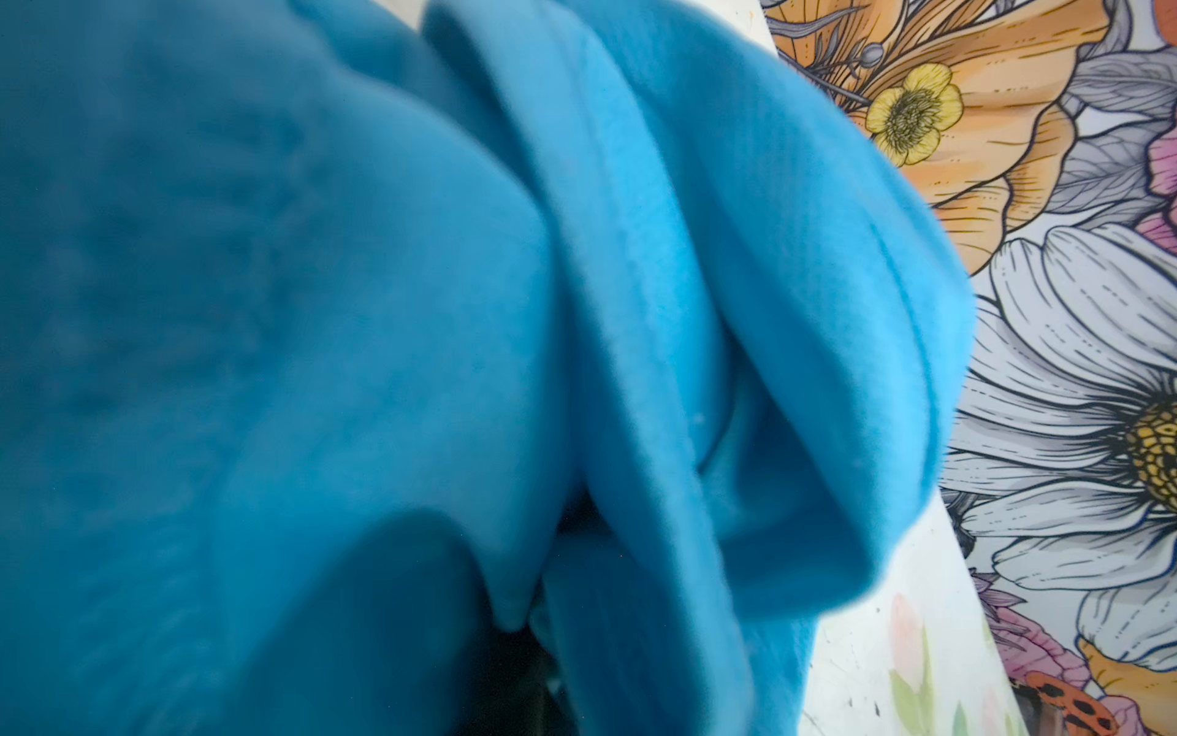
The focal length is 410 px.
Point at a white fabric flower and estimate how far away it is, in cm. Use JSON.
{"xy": [1064, 435], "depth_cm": 30.6}
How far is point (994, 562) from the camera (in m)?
0.363
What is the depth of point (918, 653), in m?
0.236
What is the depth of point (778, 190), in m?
0.063
